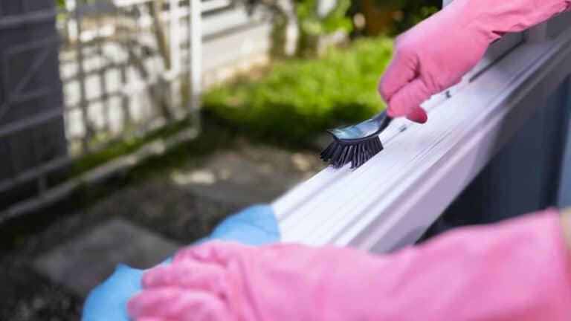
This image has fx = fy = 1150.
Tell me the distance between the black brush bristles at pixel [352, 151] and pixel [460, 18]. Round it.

It's about 21 cm.

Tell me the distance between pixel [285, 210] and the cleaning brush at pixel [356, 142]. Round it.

It's about 14 cm.

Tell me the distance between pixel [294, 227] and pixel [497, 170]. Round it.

It's about 79 cm.

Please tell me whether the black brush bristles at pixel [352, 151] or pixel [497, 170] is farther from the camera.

It would be pixel [497, 170].

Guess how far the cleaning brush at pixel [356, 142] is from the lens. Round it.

It's about 139 cm away.

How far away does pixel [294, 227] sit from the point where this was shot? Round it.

128 cm from the camera.

